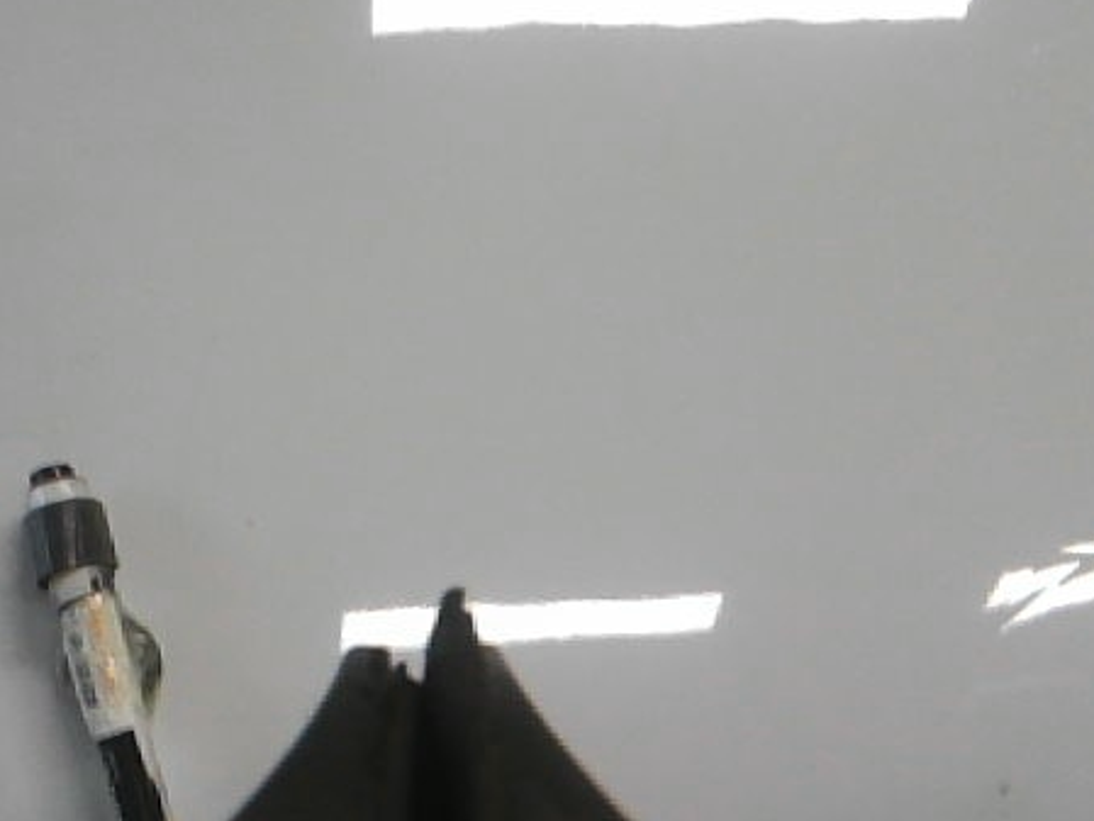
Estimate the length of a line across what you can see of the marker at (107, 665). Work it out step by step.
True size ≈ 3.0 cm
Edge pixels: (66, 679), (159, 649)
Size in the image = √((159 − 66)² + (679 − 649)²) = 98 px
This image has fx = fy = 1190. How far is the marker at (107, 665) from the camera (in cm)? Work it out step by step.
Distance from the camera = focal length × true size / size in the image = 1190 × 3.0 / 98 = 36.4 cm
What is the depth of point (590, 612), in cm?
38.9
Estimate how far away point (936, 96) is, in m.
0.444
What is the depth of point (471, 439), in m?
0.399
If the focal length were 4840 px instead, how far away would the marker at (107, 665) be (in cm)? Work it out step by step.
Distance from the camera = focal length × true size / size in the image = 4840 × 3.0 / 98 = 148.2 cm
